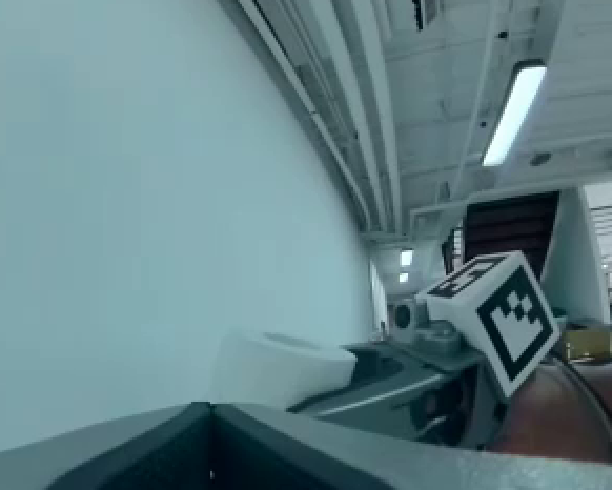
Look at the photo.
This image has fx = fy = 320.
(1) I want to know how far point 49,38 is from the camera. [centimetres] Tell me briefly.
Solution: The camera is separated from point 49,38 by 33.7 cm.
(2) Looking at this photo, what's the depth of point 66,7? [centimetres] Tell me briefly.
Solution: From where the picture was taken, point 66,7 is about 36.7 cm away.
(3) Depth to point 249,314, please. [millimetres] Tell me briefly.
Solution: In this image, the depth of point 249,314 is roughly 886 mm.
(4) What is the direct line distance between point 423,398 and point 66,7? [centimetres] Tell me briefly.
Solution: The 3D distance between point 423,398 and point 66,7 comes to 71.2 cm.
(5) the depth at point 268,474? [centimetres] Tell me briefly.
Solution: The distance from the camera to point 268,474 is 7.5 cm.
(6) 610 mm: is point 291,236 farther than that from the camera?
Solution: Yes
